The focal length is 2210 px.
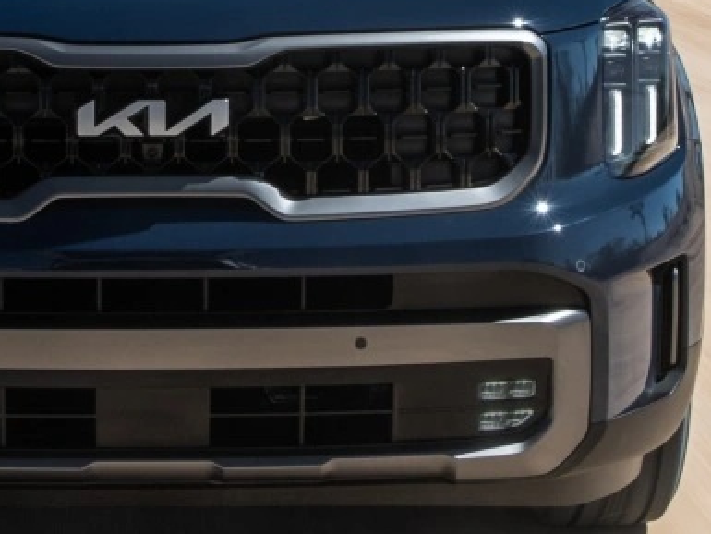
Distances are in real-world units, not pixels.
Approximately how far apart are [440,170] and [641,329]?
0.41 meters

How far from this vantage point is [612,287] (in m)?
3.39

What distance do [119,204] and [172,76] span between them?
208 millimetres

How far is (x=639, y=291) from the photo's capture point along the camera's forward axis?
345cm

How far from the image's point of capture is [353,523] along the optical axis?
410 cm

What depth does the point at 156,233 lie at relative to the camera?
3.21 metres

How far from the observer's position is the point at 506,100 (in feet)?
11.2

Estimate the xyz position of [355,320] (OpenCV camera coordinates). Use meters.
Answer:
(0.00, 0.08, 3.25)

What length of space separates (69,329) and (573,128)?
2.76 feet

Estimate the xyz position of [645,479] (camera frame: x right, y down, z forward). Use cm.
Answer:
(50, 37, 392)

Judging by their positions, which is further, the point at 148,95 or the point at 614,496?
the point at 614,496

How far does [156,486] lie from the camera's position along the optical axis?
3357 mm

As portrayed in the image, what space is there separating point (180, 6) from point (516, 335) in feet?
2.29

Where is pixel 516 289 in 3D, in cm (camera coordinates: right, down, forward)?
(24, 3, 333)

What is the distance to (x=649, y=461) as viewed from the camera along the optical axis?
12.8 ft

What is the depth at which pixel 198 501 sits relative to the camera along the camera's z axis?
3.41 metres

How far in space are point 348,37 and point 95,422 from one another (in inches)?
26.8

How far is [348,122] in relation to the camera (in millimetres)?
3313

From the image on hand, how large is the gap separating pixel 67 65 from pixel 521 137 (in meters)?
0.71

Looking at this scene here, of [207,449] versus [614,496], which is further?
[614,496]
